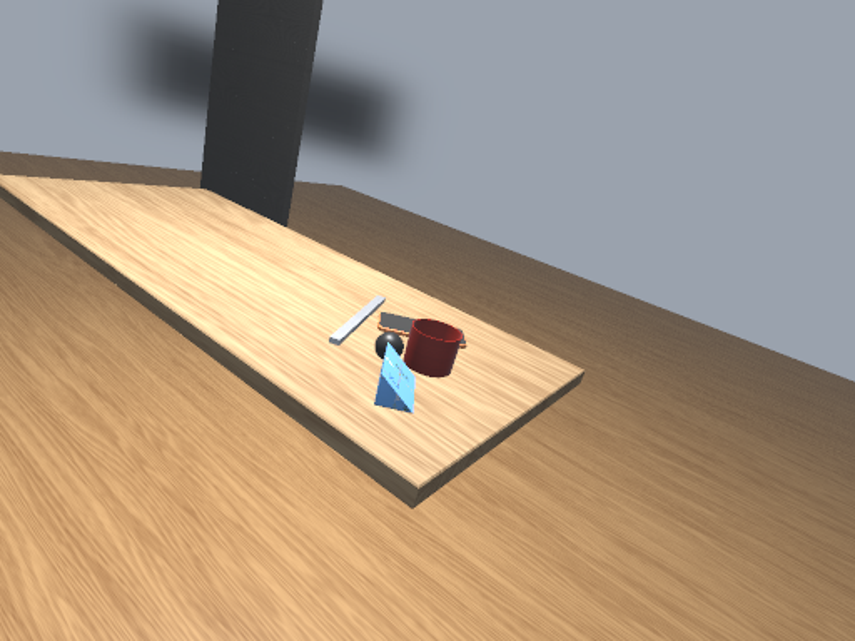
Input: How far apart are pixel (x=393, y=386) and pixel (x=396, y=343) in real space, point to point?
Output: approx. 4.5 inches
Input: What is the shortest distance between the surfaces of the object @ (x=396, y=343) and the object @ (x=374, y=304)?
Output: approx. 2.0 inches
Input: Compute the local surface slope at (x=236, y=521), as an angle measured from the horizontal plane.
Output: approx. 0°
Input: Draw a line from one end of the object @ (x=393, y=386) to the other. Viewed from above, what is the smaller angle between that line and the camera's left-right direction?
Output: approx. 90°
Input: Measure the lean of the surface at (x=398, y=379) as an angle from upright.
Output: approx. 48°
